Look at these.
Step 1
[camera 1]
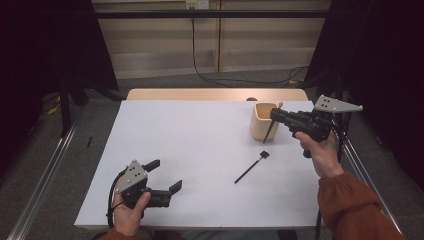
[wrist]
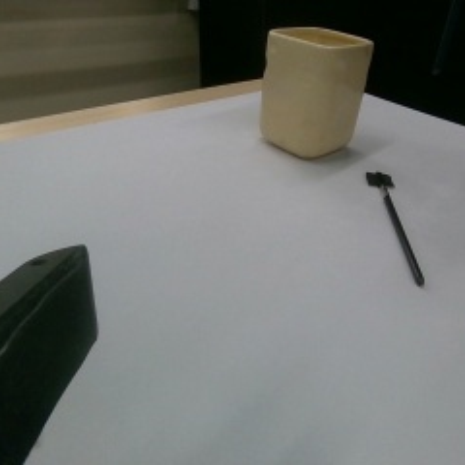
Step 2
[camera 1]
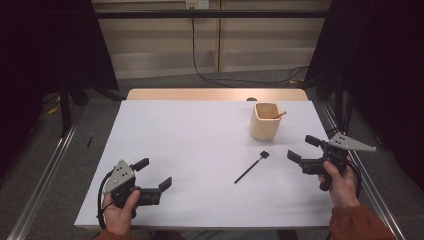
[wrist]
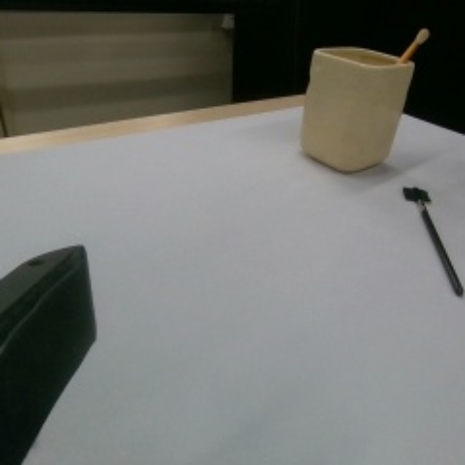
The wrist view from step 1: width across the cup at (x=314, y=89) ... 9.7 centimetres.
